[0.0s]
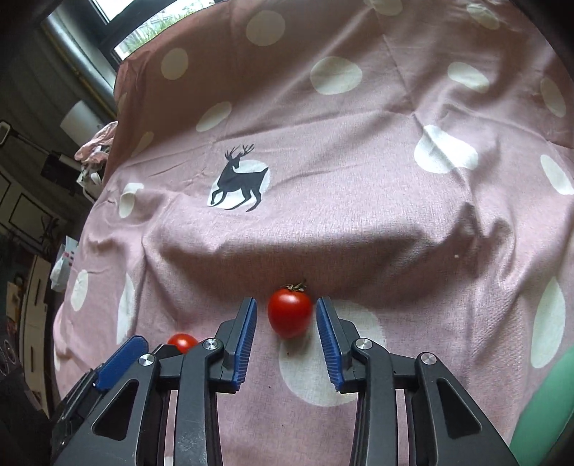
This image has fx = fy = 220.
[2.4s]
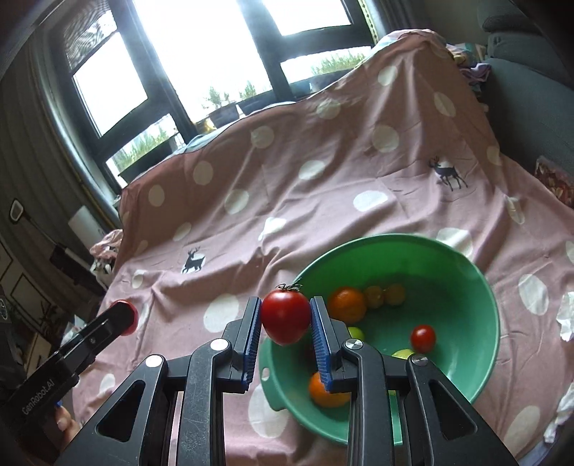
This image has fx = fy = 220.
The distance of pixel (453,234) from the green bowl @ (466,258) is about 14.5cm.
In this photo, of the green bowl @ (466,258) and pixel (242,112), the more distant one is pixel (242,112).
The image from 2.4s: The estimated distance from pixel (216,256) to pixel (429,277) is 38.3cm.
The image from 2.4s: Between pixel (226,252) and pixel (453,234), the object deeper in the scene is pixel (226,252).
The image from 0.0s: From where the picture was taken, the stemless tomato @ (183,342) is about 13.2cm away.
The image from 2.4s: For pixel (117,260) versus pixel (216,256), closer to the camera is pixel (216,256).
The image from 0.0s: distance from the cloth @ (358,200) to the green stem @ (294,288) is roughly 7.2cm
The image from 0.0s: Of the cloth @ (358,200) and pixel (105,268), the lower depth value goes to the cloth @ (358,200).
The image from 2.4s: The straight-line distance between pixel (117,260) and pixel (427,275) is 86.2cm.
